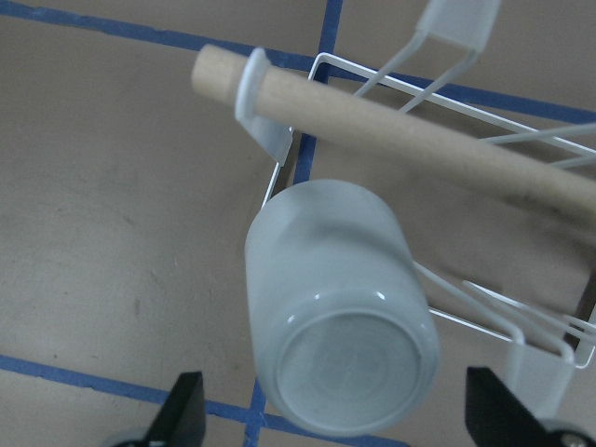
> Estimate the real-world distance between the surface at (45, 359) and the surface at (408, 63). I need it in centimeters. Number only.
31.7
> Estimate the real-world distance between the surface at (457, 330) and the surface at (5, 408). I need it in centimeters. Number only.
31.7
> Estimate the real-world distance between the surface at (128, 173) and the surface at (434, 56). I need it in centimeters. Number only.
21.6
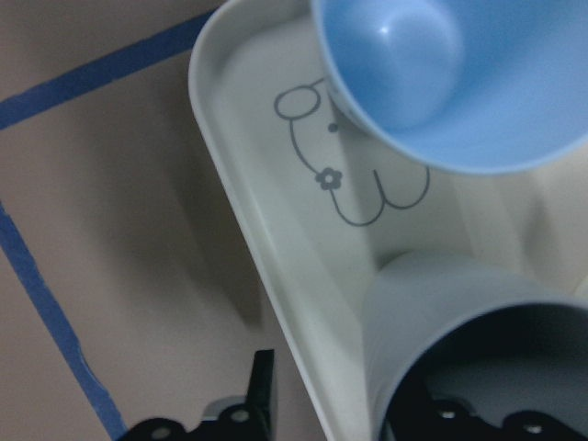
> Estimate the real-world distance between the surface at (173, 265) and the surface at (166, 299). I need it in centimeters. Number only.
1.5
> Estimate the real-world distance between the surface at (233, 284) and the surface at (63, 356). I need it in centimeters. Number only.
8.3
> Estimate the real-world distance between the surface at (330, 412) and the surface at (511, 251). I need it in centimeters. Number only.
10.8
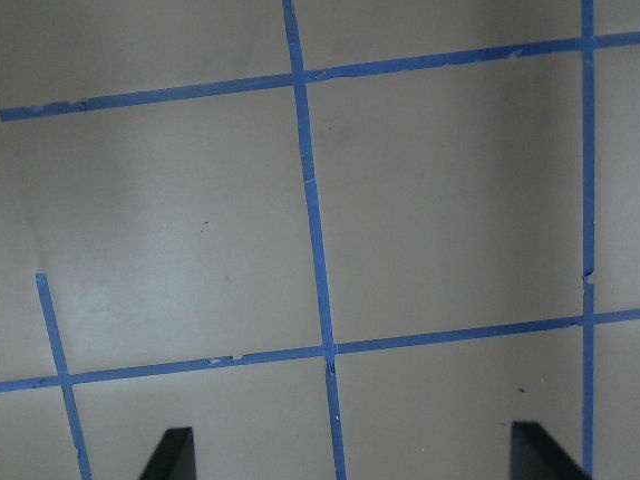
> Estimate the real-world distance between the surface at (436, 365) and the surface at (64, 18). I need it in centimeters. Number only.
43.7
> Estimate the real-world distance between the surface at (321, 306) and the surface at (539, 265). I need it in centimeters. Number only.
19.8
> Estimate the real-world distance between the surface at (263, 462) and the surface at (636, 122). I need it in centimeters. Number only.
45.4
